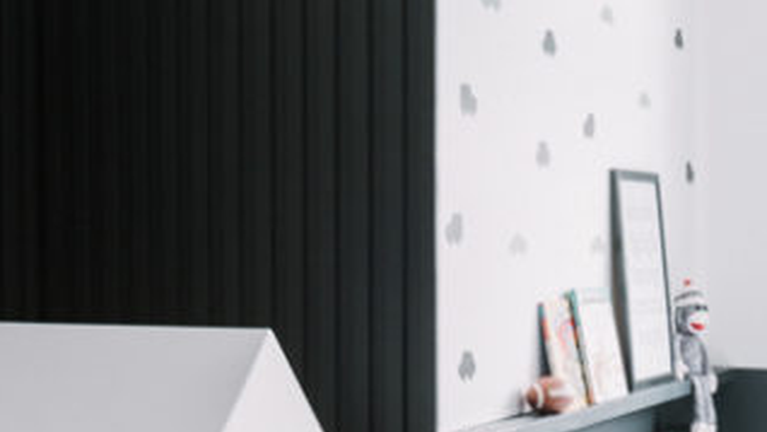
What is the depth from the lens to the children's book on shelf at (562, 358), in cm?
345.9
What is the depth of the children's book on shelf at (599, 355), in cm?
363.5
